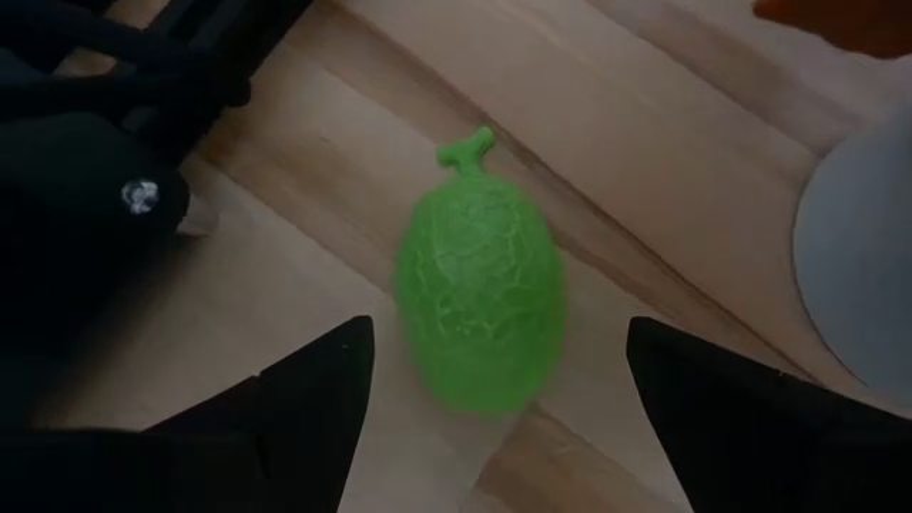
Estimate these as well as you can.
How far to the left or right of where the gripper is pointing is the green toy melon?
Left 0.5cm.
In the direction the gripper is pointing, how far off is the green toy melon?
~0.8cm.
